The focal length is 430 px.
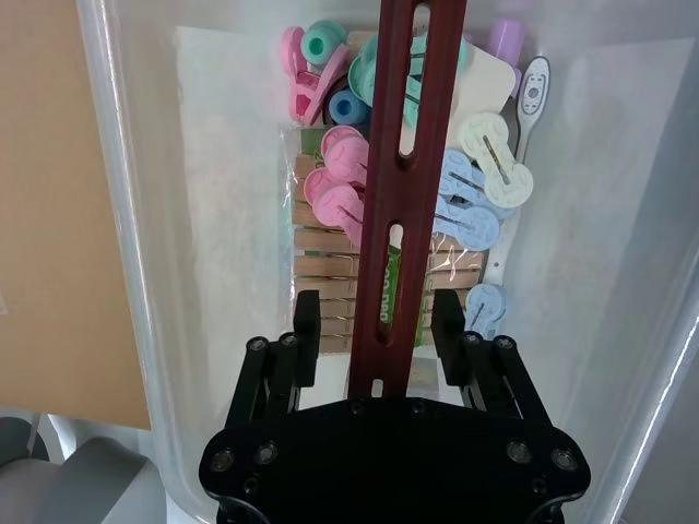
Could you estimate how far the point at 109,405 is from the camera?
0.460m

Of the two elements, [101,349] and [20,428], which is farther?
[20,428]

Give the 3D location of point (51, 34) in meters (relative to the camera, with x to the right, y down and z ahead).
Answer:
(-0.219, -0.170, 0.315)

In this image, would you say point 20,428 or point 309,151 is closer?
point 309,151

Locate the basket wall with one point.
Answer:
(142,219)

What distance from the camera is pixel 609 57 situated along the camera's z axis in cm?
23.6

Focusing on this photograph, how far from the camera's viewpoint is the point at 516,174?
0.780ft

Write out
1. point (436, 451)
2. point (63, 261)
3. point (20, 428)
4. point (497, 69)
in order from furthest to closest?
point (20, 428) → point (63, 261) → point (497, 69) → point (436, 451)

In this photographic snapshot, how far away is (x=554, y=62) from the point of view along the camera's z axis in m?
0.241

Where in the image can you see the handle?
[399, 197]

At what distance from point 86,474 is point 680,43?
0.664 m

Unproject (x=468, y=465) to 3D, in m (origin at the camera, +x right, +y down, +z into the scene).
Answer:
(0.030, 0.051, 0.107)

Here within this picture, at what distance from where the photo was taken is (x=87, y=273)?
39.8cm

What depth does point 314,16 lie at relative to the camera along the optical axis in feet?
0.825

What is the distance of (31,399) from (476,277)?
500mm

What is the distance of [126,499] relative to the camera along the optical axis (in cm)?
49.4

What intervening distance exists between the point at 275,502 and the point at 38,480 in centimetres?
61.1

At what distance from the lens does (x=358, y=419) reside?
120 millimetres

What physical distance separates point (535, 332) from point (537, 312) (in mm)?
17
